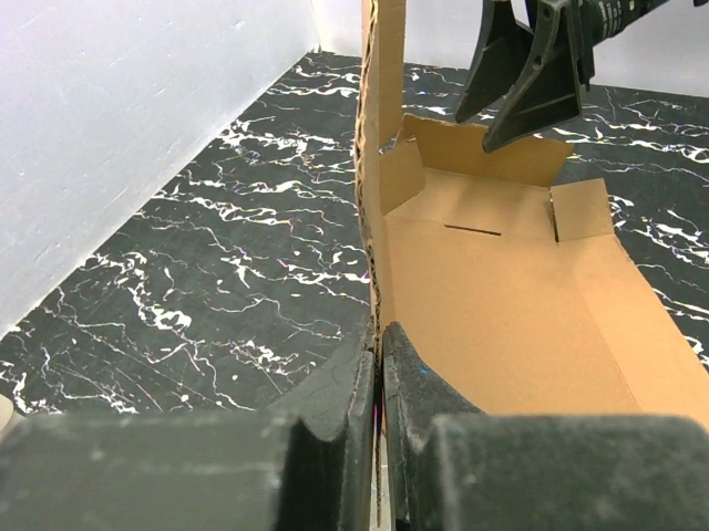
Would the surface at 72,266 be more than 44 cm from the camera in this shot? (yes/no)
yes
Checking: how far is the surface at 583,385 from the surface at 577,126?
Looks like 37.5 cm.
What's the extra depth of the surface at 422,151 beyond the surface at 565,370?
11.3 cm behind.
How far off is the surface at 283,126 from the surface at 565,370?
Around 53.4 cm, point to point.
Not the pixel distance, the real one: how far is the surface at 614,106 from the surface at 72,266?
~71.3 cm
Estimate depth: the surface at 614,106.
It's about 60.0 cm away.
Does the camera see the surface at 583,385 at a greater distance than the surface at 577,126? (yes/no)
no
